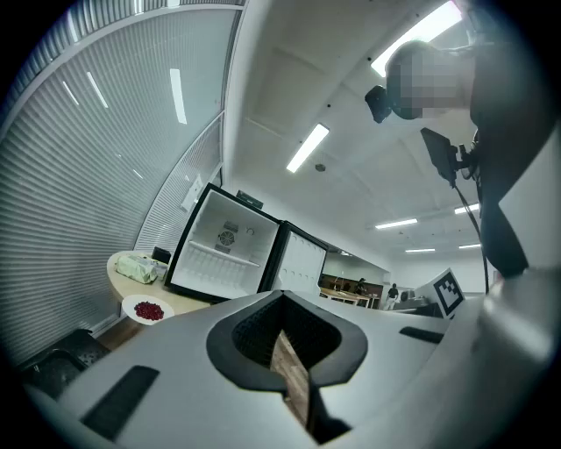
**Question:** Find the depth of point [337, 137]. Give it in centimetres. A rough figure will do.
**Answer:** 227 centimetres

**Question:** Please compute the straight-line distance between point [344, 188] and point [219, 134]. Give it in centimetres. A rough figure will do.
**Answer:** 320 centimetres

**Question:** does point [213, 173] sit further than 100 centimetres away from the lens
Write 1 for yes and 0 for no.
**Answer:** 1

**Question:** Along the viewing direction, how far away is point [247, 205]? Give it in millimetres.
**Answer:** 617 millimetres

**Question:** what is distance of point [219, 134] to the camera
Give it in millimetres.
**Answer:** 1563 millimetres

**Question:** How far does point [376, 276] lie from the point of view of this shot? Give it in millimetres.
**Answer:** 5071 millimetres

